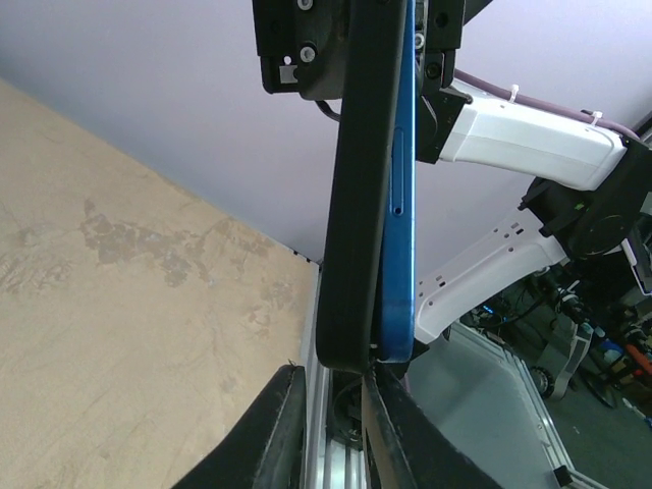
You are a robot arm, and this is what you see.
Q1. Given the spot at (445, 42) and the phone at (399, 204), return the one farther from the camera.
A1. The spot at (445, 42)

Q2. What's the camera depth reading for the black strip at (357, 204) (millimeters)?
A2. ~86 millimetres

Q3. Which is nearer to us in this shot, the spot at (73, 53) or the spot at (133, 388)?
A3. The spot at (133, 388)

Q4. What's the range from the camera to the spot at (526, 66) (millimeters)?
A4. ~630 millimetres

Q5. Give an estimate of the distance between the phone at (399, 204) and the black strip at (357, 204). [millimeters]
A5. ~10 millimetres

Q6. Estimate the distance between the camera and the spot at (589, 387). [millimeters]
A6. ~3419 millimetres

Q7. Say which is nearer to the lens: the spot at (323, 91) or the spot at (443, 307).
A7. The spot at (323, 91)

